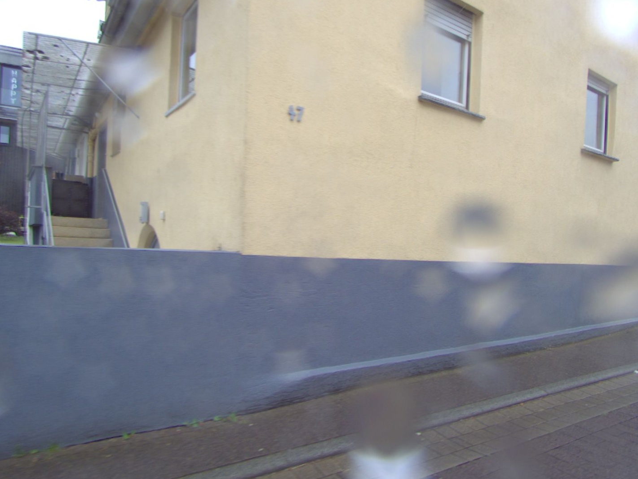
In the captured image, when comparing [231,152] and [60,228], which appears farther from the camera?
[60,228]

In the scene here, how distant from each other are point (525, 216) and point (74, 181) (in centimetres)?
942

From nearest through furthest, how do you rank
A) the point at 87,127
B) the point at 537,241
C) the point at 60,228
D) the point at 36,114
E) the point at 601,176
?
the point at 537,241
the point at 601,176
the point at 60,228
the point at 36,114
the point at 87,127

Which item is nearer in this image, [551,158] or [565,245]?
[551,158]

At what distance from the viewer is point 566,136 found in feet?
21.2

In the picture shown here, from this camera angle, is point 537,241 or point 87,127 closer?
point 537,241

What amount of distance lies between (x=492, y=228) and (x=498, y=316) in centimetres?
113

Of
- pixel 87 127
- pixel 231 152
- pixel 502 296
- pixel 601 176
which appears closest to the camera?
pixel 231 152

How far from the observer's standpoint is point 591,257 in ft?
23.6

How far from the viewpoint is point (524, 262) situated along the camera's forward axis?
604 cm

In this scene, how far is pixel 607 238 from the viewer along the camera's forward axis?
7.47 meters

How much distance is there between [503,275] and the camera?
577cm

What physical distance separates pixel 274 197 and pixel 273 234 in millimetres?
302

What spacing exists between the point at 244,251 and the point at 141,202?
3316 millimetres

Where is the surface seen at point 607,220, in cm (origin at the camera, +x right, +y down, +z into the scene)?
(473, -30, 743)

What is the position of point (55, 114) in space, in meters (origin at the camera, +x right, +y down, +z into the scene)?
(-6.19, -2.80, 10.14)

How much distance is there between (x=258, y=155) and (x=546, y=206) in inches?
178

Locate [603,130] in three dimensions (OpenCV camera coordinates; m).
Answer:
(4.62, -1.70, 7.36)

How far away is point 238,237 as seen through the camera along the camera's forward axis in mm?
3579

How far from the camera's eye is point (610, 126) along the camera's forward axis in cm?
735

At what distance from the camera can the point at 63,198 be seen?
9.87 metres

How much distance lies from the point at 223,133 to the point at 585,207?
5858mm

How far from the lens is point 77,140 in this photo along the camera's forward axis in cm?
1200
